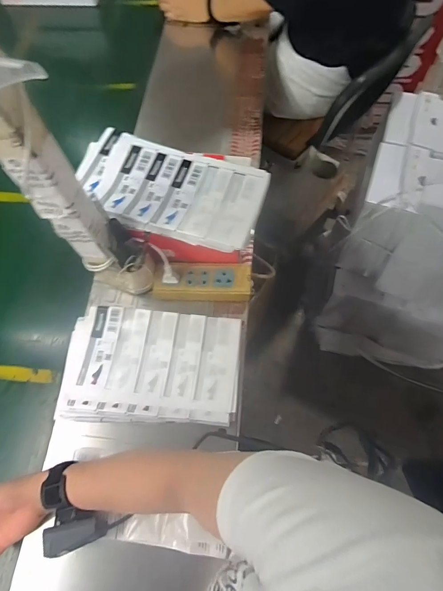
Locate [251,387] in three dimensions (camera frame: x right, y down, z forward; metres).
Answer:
(0.106, 0.323, 1.200)

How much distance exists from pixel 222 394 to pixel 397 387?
948 millimetres

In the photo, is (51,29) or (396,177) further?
(51,29)

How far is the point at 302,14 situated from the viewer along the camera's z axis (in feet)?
2.310

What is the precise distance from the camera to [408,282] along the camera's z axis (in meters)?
0.923

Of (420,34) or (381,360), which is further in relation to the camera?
(381,360)

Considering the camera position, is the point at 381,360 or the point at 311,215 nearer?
the point at 381,360

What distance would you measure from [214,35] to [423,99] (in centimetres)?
56.6

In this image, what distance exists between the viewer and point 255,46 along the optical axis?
32.70 inches

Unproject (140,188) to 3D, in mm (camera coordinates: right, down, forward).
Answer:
(-125, -164, 525)

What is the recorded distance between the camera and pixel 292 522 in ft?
0.626

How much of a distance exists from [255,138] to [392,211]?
0.341 metres

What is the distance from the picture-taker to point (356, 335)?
46.68 inches

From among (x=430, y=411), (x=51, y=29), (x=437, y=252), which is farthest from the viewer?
(x=430, y=411)

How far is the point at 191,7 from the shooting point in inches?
33.52

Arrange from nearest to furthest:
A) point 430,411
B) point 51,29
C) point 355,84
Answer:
point 355,84 → point 51,29 → point 430,411

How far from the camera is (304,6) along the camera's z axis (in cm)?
69.5

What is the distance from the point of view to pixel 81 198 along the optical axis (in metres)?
0.414

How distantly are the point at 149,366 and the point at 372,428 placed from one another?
988mm

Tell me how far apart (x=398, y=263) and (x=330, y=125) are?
38.4 cm

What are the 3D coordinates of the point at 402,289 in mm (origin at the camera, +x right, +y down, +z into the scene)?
(505, -18, 951)

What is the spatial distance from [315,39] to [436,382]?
42.87 inches

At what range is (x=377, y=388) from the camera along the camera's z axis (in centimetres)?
118.8
